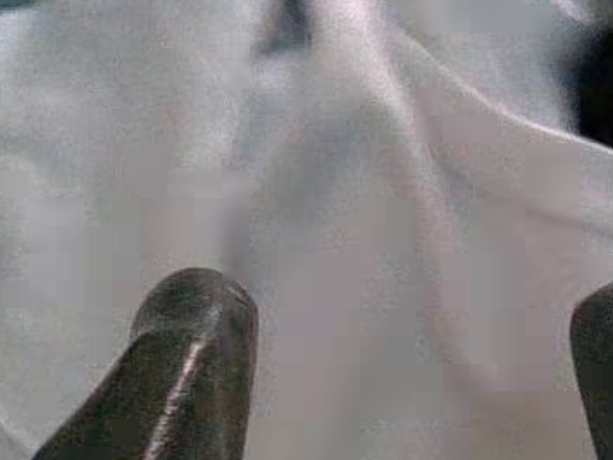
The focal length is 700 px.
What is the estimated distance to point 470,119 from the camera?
177 millimetres

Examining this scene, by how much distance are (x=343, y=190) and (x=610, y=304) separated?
0.106 meters

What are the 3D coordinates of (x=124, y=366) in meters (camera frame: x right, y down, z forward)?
(-0.019, 0.015, 0.076)

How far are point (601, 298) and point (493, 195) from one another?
0.269 feet

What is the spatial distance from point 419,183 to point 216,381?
0.109 meters

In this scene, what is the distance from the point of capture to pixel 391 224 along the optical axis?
0.177m

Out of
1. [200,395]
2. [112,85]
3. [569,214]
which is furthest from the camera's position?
[112,85]

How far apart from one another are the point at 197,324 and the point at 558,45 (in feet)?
0.572

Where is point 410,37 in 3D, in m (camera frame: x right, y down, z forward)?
(0.030, -0.055, 0.202)

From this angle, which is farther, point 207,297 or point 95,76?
point 95,76

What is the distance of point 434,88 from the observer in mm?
187

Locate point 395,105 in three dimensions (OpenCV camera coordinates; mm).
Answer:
(23, -32, 184)

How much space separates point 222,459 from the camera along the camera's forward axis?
8.1cm

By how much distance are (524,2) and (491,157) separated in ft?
0.230

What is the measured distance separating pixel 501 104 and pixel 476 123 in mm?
12

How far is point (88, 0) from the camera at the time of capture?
0.290m

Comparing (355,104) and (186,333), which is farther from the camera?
(355,104)

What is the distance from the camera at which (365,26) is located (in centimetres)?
20.4

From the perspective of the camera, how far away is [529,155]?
0.552 ft

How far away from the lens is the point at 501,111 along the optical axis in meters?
0.175

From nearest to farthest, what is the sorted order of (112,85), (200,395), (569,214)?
(200,395)
(569,214)
(112,85)

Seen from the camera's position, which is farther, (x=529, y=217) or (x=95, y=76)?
(x=95, y=76)

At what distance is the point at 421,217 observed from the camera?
0.569 ft
